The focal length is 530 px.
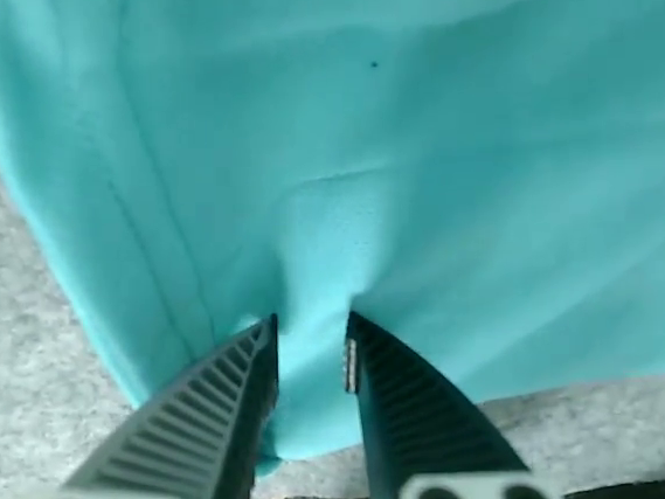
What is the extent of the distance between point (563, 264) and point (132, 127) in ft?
0.34

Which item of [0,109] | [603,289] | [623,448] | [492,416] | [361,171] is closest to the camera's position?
[0,109]

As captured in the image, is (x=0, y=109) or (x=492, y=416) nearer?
(x=0, y=109)

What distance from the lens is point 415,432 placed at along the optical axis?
0.09 metres

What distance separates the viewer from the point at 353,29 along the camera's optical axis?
3.54 inches

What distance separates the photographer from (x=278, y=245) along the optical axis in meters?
0.12

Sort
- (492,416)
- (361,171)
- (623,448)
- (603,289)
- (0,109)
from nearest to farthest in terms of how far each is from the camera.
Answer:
(0,109), (361,171), (603,289), (492,416), (623,448)

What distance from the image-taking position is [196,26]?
86 millimetres

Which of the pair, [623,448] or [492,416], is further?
[623,448]

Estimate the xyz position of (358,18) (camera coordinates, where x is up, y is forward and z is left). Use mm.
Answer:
(39, 88, -4)

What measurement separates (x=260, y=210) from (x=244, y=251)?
1.1 cm

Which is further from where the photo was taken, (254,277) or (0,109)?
(254,277)

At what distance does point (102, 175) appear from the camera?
99 mm

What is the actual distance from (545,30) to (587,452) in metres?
0.19

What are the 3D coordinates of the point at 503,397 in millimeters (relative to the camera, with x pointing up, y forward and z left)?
(-46, 164, -52)

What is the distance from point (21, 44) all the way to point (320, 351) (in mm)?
92

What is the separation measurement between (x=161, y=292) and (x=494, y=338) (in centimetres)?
8.8

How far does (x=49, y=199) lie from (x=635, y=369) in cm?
16.8

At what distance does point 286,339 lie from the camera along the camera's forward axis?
0.429ft

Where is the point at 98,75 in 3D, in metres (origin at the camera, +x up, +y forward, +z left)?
(0.029, 0.088, 0.039)

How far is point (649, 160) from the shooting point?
115mm

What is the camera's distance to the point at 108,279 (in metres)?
0.11

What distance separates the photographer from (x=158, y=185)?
4.07 inches
